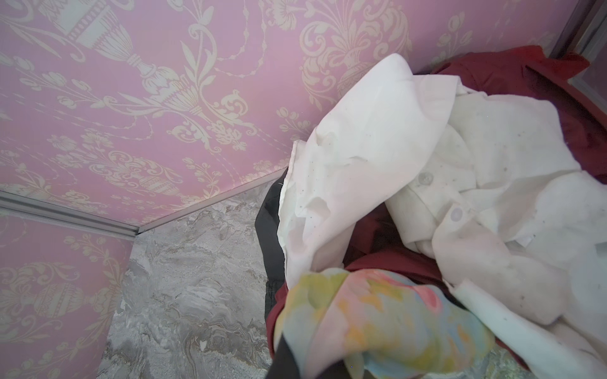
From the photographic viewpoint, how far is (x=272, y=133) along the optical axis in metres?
0.45

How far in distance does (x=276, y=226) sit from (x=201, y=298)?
261 millimetres

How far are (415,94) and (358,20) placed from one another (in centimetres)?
18.2

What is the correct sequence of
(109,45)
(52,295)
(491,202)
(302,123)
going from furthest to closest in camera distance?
(52,295) → (302,123) → (109,45) → (491,202)

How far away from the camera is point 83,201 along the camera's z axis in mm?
607

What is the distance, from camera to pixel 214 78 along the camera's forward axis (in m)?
0.34

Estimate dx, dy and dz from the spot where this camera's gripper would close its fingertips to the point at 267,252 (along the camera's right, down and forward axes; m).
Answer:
(-0.074, 0.080, 0.342)

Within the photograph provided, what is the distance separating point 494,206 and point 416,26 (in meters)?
0.27

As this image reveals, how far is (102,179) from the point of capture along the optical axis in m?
0.53

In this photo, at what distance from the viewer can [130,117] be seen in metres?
0.39

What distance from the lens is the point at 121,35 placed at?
280 millimetres

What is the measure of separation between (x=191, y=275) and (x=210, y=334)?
5.95 inches

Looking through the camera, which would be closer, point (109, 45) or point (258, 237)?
point (109, 45)

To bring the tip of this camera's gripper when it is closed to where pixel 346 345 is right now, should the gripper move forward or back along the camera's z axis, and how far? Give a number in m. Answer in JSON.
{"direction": "back", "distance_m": 0.028}

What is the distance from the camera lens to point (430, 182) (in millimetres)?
175

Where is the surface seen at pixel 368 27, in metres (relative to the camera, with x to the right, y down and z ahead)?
(0.090, -0.209, 0.301)

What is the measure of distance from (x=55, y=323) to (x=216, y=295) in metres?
0.48

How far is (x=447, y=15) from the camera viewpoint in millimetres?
298

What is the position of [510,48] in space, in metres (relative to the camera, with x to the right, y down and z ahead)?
(0.339, -0.212, 0.350)

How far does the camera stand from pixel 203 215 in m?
0.61

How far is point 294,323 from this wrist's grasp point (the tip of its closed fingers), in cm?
2.2

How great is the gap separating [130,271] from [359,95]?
2.715ft

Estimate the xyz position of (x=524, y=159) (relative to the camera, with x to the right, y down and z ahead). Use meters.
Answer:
(0.170, -0.018, 0.165)

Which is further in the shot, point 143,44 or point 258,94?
point 258,94

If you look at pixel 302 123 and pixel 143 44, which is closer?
pixel 143 44

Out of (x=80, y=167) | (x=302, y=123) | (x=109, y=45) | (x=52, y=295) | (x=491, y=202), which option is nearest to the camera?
(x=491, y=202)

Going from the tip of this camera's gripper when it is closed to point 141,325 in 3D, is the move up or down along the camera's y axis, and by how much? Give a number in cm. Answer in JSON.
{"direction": "down", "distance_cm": 29.3}
